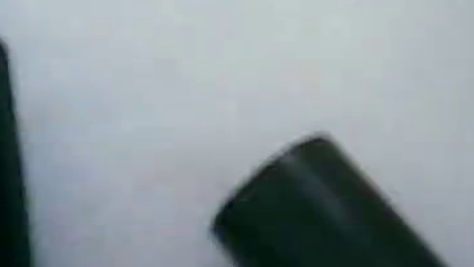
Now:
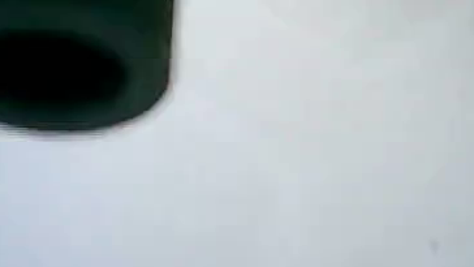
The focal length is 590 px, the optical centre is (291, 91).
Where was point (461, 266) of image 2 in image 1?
out of view
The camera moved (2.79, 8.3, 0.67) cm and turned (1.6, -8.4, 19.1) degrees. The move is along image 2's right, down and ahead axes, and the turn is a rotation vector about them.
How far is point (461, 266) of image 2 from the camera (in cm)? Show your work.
Match in image 1: out of view, so can't triangulate
Depth by eye: about 24.6 cm
